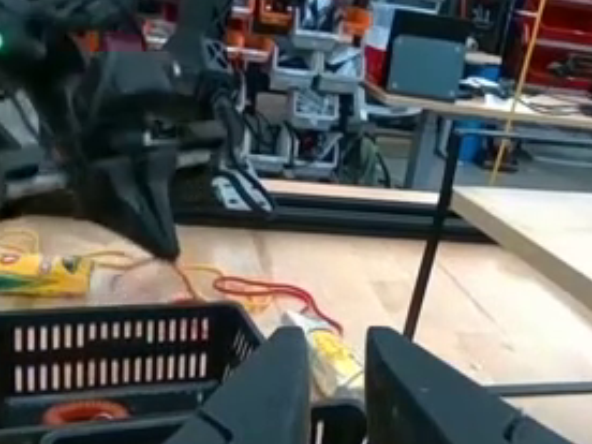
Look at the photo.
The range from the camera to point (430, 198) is 895mm.
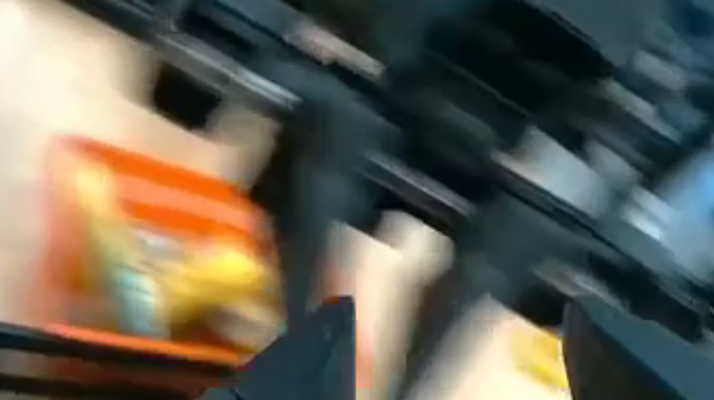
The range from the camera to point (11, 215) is 352mm.
